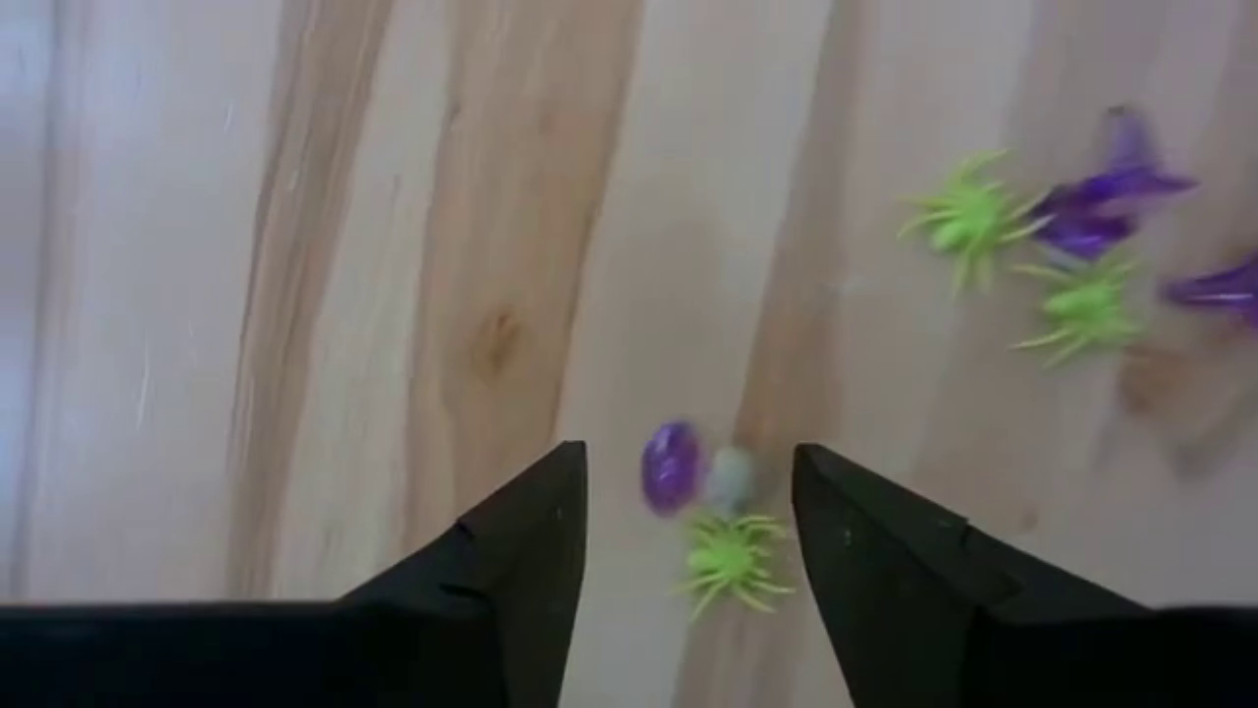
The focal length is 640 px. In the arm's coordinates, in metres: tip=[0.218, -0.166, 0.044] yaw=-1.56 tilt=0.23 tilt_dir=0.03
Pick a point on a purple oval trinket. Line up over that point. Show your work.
Purple oval trinket: pixel (671, 465)
Going straight down, the gripper lands at: (676, 410)
Offset right in the picture ~ -0.002 m
Offset up in the picture ~ -0.014 m
Picture right, in the arm's axes = (cos(yaw), sin(yaw)) = (cos(-1.56), sin(-1.56)) = (0.011, -1.000)
Picture up, in the arm's axes = (-sin(yaw), cos(yaw)) = (1.000, 0.011)
Move = offset right * picture right + offset up * picture up = -0.002 * (0.011, -1.000) + (-0.014) * (1.000, 0.011) = (-0.014, 0.002) m
Goal = tip + move = (0.218, -0.166) + (-0.014, 0.002) = (0.204, -0.164) m
Distance to move = sqrt((-0.014)**2 + 0.002**2) = 0.014 m
Lined up to begin with (within 0.02 m)? 0.014 < 0.02, so yes
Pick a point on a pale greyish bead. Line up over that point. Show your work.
Pale greyish bead: pixel (734, 476)
Going straight down, the gripper lands at: (676, 410)
Offset right in the picture ~ 0.015 m
Offset up in the picture ~ -0.017 m
Picture right, in the arm's axes = (cos(yaw), sin(yaw)) = (cos(-1.56), sin(-1.56)) = (0.011, -1.000)
Picture up, in the arm's axes = (-sin(yaw), cos(yaw)) = (1.000, 0.011)
Move = offset right * picture right + offset up * picture up = 0.015 * (0.011, -1.000) + (-0.017) * (1.000, 0.011) = (-0.017, -0.015) m
Goal = tip + move = (0.218, -0.166) + (-0.017, -0.015) = (0.201, -0.181) m
Distance to move = sqrt((-0.017)**2 + (-0.015)**2) = 0.023 m
Lined up to begin with (within 0.02 m)? 0.023 >= 0.02, so no
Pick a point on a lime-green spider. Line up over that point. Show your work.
Lime-green spider: pixel (734, 559)
Going straight down, the gripper lands at: (676, 410)
Offset right in the picture ~ 0.015 m
Offset up in the picture ~ -0.040 m
Picture right, in the arm's axes = (cos(yaw), sin(yaw)) = (cos(-1.56), sin(-1.56)) = (0.011, -1.000)
Picture up, in the arm's axes = (-sin(yaw), cos(yaw)) = (1.000, 0.011)
Move = offset right * picture right + offset up * picture up = 0.015 * (0.011, -1.000) + (-0.040) * (1.000, 0.011) = (-0.040, -0.015) m
Goal = tip + move = (0.218, -0.166) + (-0.040, -0.015) = (0.178, -0.181) m
Distance to move = sqrt((-0.040)**2 + (-0.015)**2) = 0.043 m
Lined up to begin with (within 0.02 m)? 0.043 >= 0.02, so no
